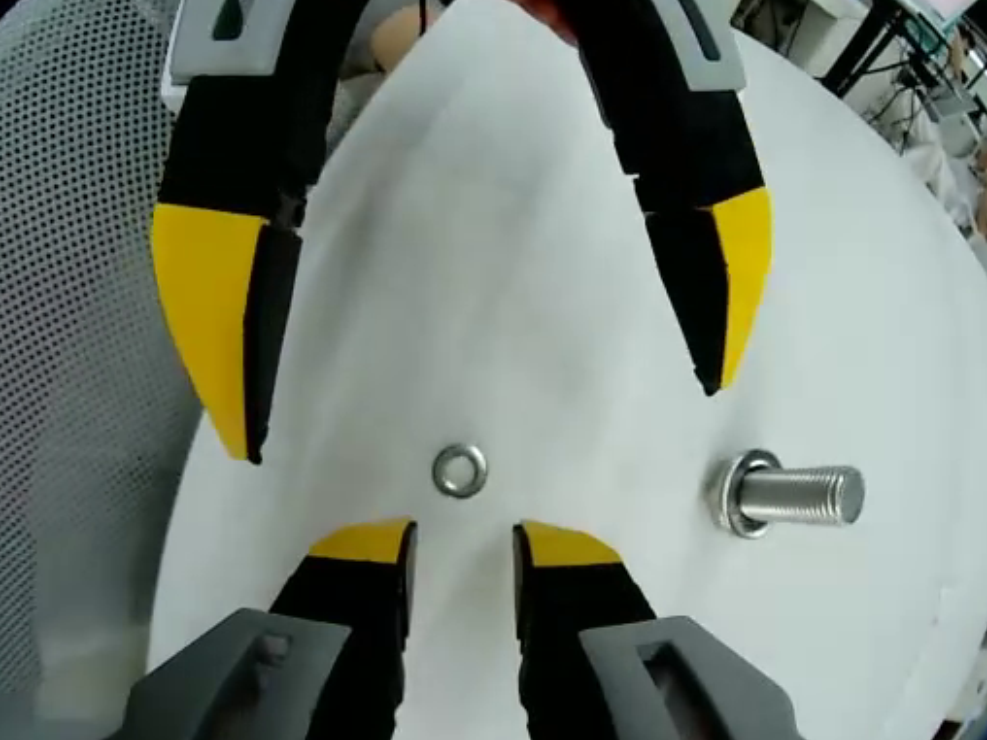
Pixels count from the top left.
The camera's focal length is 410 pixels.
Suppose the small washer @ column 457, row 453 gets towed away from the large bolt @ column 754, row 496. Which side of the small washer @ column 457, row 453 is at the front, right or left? left
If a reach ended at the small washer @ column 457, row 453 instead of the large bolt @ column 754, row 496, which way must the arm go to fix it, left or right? right
